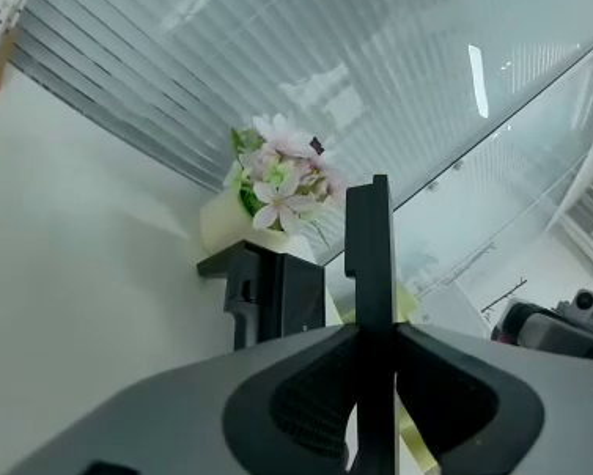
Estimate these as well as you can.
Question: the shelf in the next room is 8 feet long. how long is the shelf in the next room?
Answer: 8 feet

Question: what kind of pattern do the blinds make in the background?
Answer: they make rows of parallel stripes.

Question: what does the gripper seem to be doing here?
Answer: handling a slim black object

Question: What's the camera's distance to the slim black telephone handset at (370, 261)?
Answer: Approx. 104 mm.

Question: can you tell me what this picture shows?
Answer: a tilted close-up from a gripper with a slim black object between its fingers, a pot of pale pink flowers on a white surface, and glass panels with blinds behind.

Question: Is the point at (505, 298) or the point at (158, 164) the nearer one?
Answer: The point at (158, 164).

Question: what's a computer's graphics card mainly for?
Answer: it mainly handles drawing images and video for the screen.

